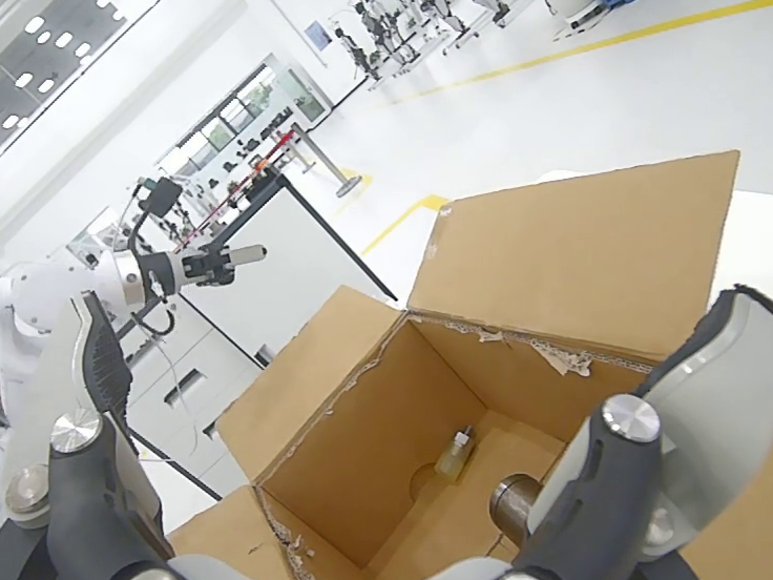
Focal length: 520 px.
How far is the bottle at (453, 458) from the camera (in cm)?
51.1
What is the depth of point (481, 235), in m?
0.47
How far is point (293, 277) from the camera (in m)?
1.14
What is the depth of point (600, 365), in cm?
31.9
